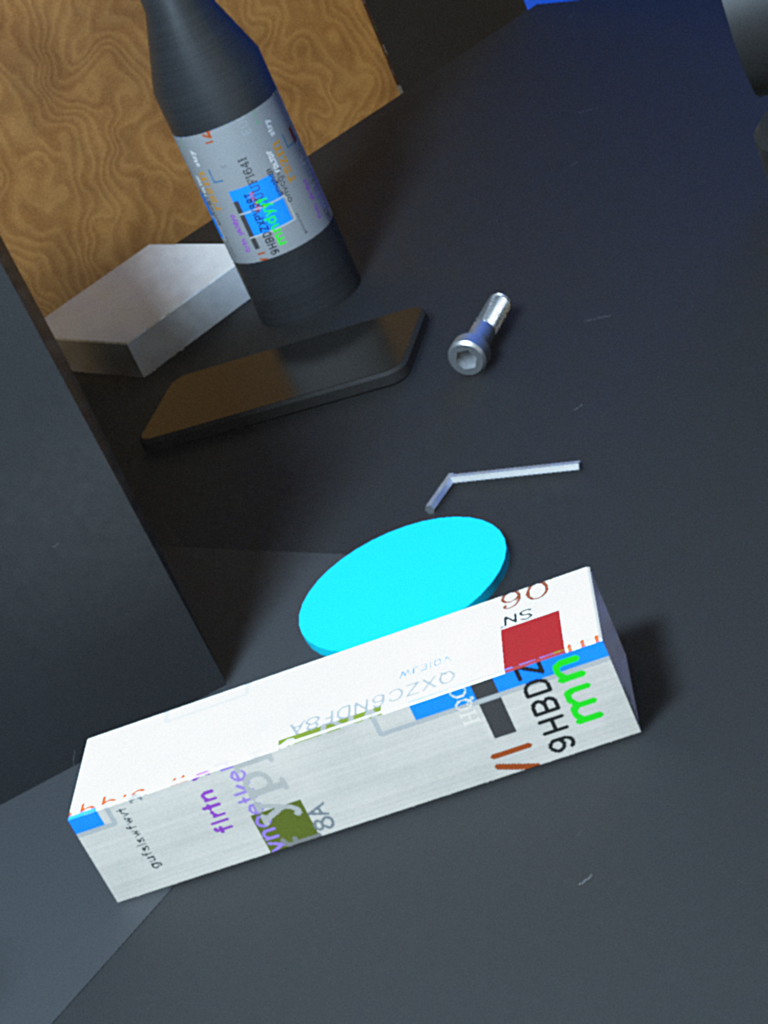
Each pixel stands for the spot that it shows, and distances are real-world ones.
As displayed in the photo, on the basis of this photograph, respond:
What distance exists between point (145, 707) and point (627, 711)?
0.209 meters

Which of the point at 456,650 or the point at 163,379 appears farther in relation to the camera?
the point at 163,379

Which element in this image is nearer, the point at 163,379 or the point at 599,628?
the point at 599,628

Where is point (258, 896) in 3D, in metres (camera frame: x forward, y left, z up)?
(0.606, 0.040, -0.122)

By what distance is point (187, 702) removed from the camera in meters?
0.725

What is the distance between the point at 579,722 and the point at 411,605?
13.2cm

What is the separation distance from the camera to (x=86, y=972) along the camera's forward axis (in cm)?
60.7

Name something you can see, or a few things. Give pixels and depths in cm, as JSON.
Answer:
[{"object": "box", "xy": [148, 309], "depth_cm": 107.2}, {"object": "phone", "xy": [287, 380], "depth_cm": 94.1}]

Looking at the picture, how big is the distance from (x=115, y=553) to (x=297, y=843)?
0.454ft

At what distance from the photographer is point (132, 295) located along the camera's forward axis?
1.106 meters

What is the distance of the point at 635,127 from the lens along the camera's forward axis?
107.9 centimetres

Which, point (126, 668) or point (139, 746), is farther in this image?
point (126, 668)

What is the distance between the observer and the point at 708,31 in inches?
46.25

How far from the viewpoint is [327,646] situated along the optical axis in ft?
2.340

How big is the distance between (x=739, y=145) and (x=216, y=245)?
0.314 meters

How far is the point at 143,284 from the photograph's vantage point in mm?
1115

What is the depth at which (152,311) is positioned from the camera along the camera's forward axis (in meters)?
1.067

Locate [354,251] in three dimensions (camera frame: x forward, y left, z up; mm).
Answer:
(1089, 17, 149)
